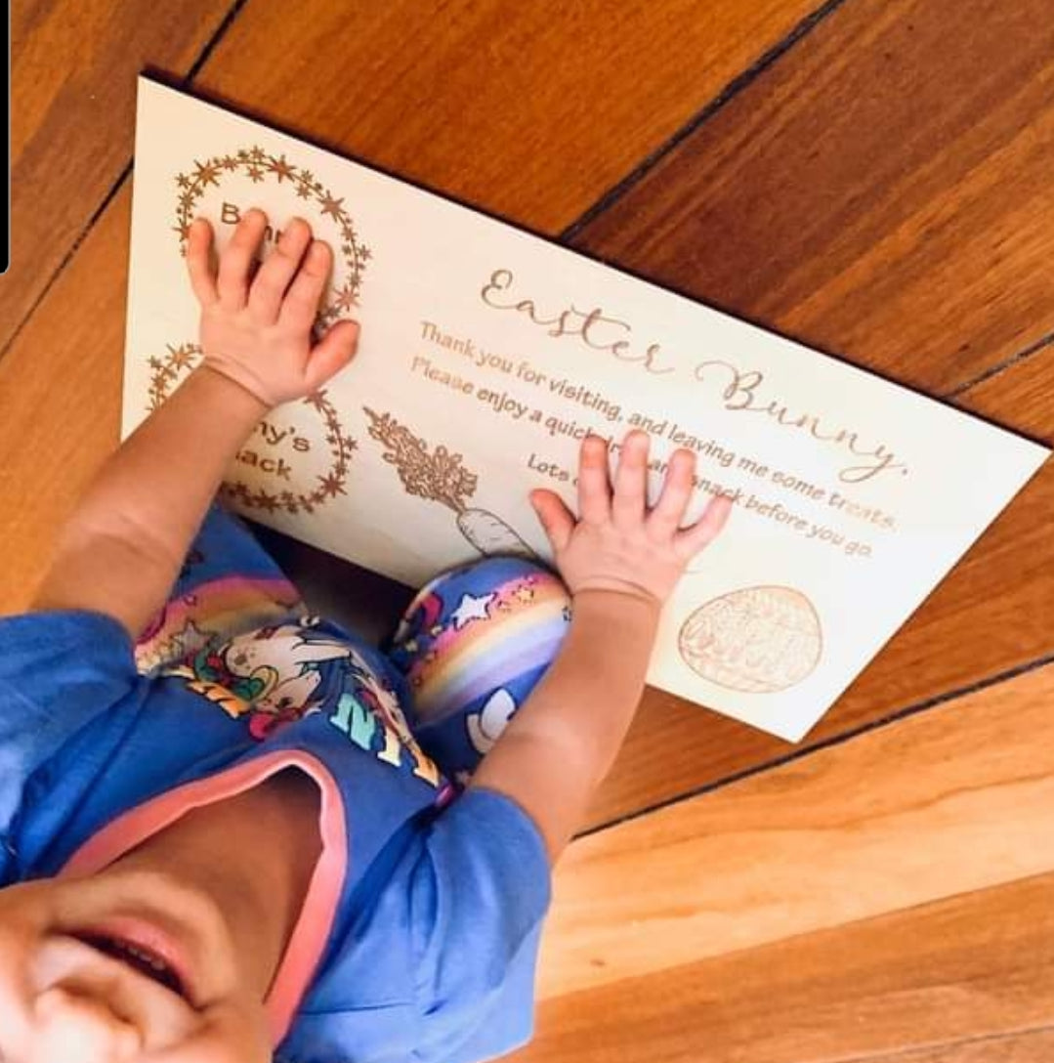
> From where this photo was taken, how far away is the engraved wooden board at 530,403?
100.6 centimeters
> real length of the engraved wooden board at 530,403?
41.0 centimeters
